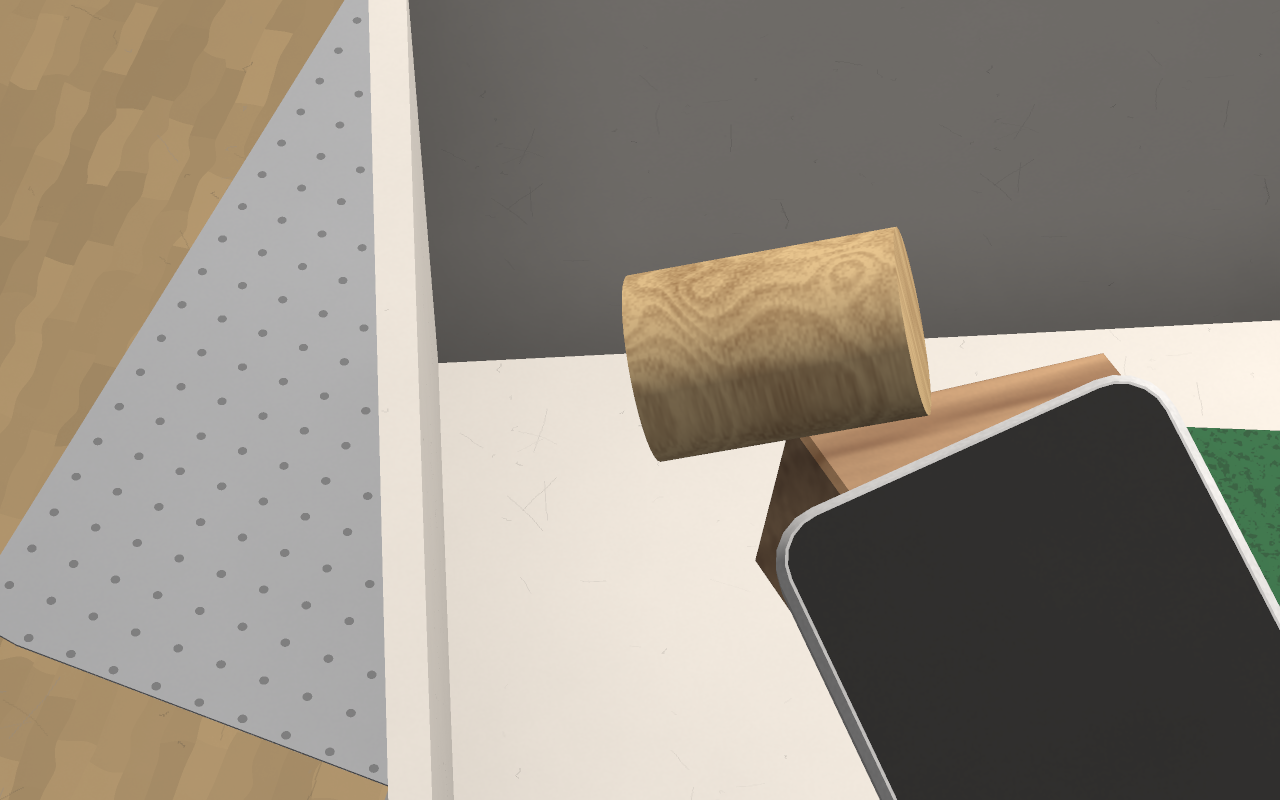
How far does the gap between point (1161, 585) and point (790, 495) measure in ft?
0.232

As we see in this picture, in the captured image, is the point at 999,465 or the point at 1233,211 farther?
the point at 1233,211

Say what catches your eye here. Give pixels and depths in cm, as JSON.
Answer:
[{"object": "cylinder", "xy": [776, 345], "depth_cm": 61.8}]

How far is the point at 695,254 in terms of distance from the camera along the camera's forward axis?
28.46 inches

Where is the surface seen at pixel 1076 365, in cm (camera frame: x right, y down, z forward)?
(7.5, -0.6, 66.4)

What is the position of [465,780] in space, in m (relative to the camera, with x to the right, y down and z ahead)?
(-0.031, 0.068, 0.693)

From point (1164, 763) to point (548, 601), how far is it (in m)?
0.154

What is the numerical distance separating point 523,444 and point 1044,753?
166mm

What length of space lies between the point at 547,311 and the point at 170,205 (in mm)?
823

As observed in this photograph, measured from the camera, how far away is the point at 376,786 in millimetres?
1386

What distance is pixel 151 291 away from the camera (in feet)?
4.967

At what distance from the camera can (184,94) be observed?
157.1 cm

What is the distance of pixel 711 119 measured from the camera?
2.266 ft

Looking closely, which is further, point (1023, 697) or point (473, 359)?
point (473, 359)

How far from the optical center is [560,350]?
0.745m

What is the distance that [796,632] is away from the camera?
2.332ft

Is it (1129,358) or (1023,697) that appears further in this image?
(1129,358)

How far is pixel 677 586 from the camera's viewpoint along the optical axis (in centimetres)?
71.7
